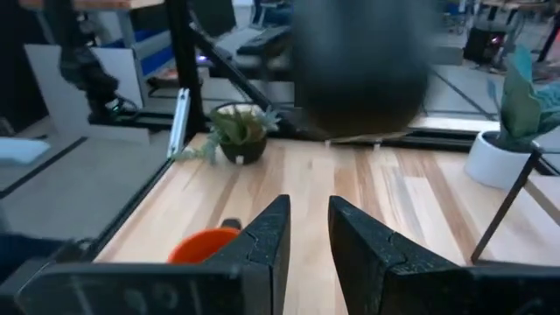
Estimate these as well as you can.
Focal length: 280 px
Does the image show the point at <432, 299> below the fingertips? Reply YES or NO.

YES

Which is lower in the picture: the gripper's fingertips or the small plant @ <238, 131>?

the gripper's fingertips

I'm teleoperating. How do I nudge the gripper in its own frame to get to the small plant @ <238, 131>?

9.0 centimeters to the left, 7.5 centimeters down, 39.7 centimeters forward

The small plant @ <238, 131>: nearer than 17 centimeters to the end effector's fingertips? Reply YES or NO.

NO

